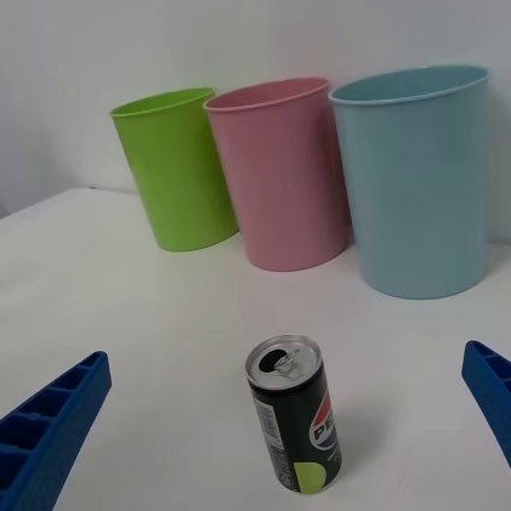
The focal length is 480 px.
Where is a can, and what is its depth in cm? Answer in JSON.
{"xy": [295, 413], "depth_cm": 30.6}
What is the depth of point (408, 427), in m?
0.373
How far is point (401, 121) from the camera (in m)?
0.436
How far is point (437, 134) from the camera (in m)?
0.438
